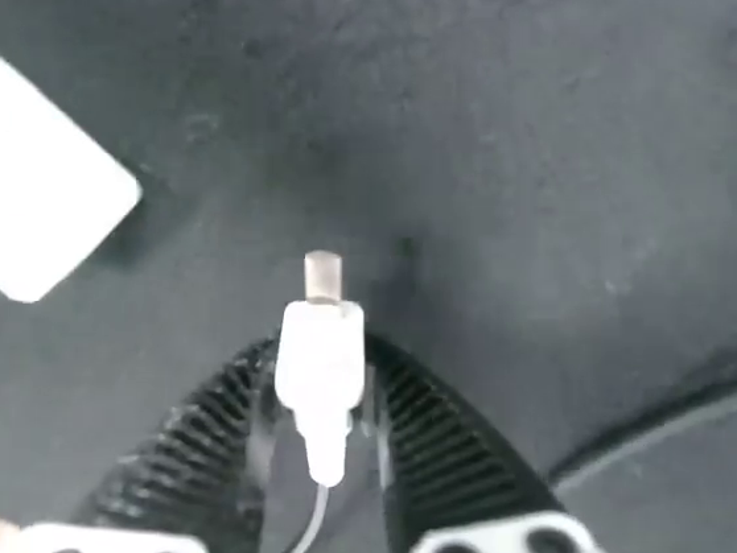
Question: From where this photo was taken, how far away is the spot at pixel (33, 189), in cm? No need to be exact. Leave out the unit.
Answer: 12

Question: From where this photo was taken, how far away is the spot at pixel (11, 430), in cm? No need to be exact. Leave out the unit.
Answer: 18

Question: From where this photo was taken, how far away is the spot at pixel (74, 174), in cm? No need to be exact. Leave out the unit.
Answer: 12

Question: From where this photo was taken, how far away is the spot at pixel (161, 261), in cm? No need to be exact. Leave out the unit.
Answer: 14

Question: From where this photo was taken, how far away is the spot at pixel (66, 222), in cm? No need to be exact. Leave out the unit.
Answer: 12

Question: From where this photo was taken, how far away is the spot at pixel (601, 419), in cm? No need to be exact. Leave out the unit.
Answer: 15

